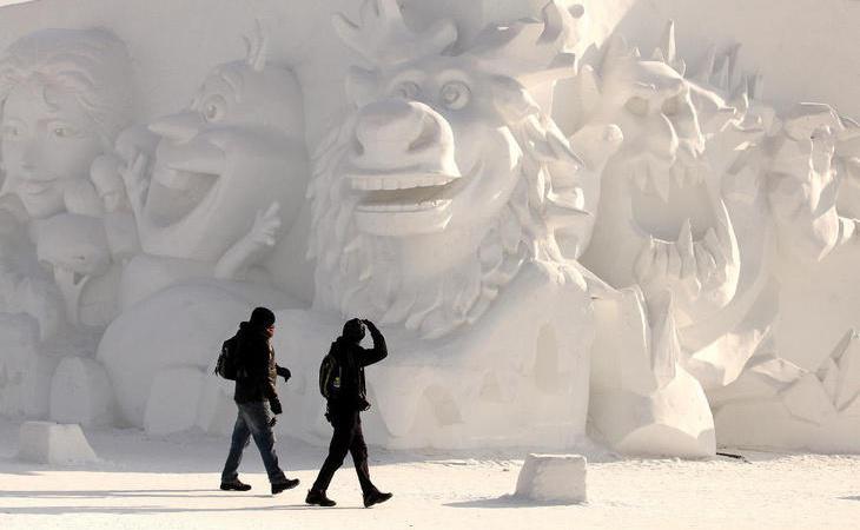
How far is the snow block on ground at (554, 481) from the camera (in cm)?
1643.7
